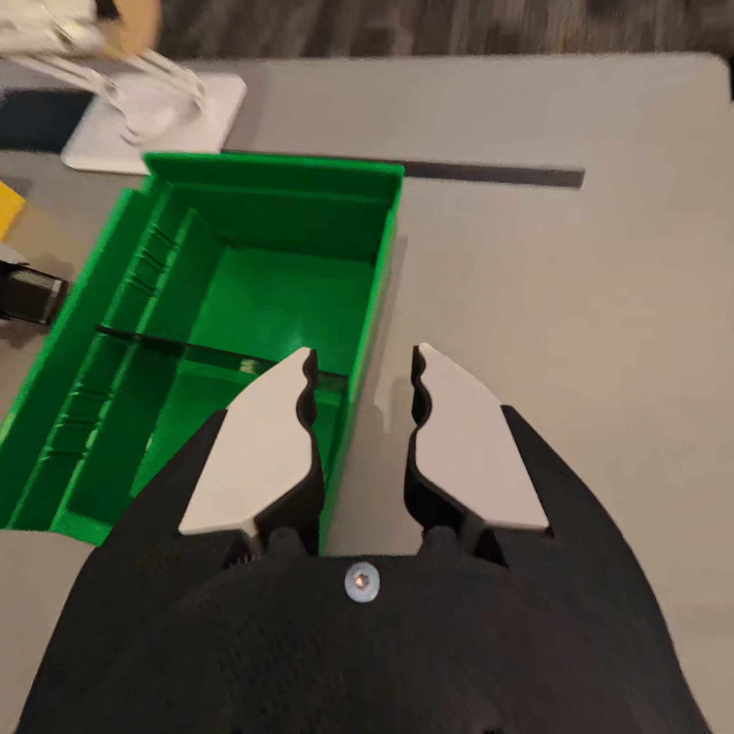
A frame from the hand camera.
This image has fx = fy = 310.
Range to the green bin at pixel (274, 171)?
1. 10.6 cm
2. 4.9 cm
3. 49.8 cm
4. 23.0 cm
4. 23.0 cm
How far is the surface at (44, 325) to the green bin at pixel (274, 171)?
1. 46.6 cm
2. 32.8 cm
2. 32.8 cm
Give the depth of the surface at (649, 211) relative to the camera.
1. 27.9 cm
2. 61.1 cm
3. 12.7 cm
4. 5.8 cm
1. 27.9 cm
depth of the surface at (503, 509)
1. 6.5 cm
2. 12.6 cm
1. 6.5 cm
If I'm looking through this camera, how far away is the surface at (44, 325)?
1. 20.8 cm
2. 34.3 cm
2. 34.3 cm
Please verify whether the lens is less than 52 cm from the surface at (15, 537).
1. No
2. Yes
2. Yes
